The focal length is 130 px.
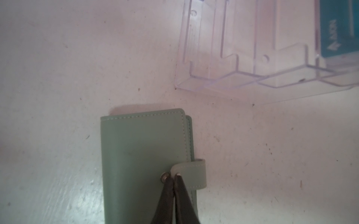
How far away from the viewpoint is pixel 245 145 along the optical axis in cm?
13.8

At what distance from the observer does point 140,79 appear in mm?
121

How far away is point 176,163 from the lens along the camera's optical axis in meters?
0.104

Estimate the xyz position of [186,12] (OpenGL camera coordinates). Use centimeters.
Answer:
(1.5, 10.3, -13.8)

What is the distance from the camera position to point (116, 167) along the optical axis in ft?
0.320

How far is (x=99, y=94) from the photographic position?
11.3 cm

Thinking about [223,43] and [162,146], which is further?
[223,43]

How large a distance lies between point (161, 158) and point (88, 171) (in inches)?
2.44

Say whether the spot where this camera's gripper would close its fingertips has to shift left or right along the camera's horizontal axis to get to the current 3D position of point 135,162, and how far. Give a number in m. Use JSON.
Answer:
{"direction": "left", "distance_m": 0.029}

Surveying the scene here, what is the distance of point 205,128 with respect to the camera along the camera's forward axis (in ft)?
0.428

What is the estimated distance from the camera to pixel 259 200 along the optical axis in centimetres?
13.6

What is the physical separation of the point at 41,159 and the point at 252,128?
201 mm

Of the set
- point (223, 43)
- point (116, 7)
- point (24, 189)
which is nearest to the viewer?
point (24, 189)

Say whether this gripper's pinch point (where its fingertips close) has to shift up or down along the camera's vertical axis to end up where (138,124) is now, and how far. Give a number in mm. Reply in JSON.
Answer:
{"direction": "up", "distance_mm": 40}

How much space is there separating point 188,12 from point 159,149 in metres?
0.140

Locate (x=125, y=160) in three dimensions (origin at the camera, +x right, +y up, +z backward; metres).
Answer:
(-0.037, -0.036, -0.099)

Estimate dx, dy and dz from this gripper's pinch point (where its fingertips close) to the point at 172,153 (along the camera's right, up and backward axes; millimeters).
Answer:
(2, 17, -11)

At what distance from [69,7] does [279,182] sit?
273 millimetres

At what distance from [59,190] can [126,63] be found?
11.3cm

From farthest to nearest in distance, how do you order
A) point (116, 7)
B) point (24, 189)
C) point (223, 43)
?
point (223, 43) → point (116, 7) → point (24, 189)

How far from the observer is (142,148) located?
10.2cm

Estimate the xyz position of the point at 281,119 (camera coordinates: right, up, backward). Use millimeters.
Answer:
(132, -9, -152)

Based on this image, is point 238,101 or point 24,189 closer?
point 24,189

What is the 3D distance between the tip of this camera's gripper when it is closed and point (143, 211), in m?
0.030

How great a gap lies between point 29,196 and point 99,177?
4.9cm

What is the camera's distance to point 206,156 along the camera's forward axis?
128mm

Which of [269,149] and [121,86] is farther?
[269,149]
